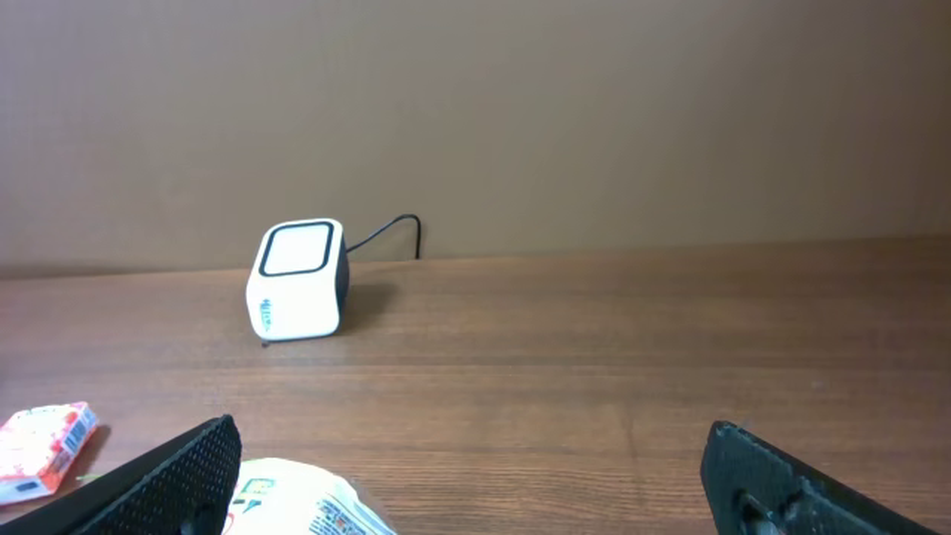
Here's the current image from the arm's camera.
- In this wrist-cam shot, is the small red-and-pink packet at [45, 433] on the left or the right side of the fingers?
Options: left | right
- left
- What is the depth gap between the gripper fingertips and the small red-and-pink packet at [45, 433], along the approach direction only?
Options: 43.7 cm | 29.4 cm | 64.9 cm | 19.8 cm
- 19.8 cm
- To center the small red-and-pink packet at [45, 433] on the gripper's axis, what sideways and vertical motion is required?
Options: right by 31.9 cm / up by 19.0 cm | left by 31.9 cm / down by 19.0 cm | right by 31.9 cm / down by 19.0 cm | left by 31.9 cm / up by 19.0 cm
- left by 31.9 cm / down by 19.0 cm
